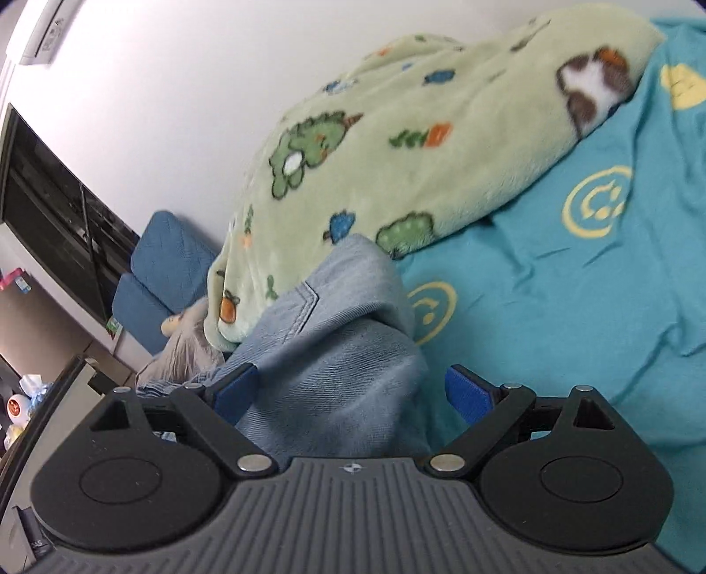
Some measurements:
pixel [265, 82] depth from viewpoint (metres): 0.846
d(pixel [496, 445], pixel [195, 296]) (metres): 1.233
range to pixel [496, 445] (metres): 0.062
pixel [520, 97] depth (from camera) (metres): 0.250
